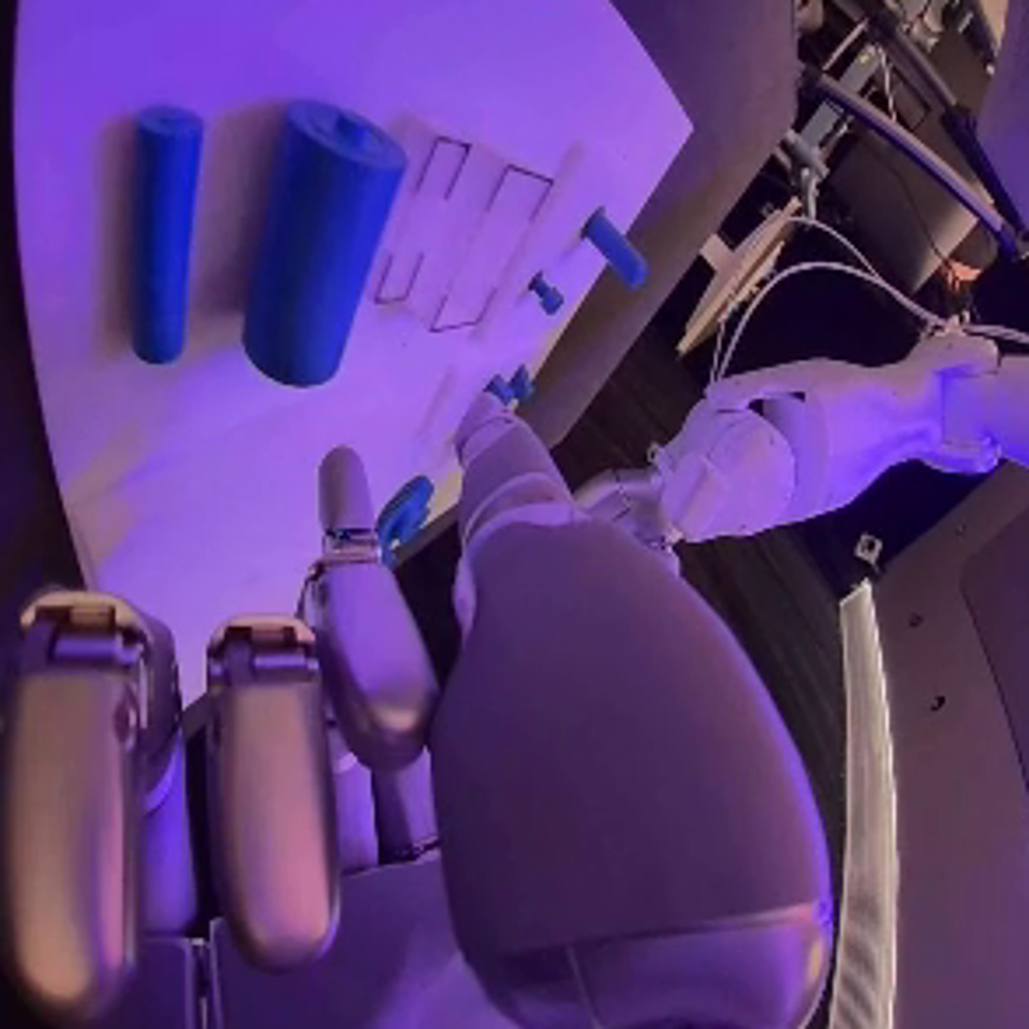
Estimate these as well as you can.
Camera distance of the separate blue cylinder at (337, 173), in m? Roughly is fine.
around 0.09 m
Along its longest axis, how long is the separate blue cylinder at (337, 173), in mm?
around 64 mm
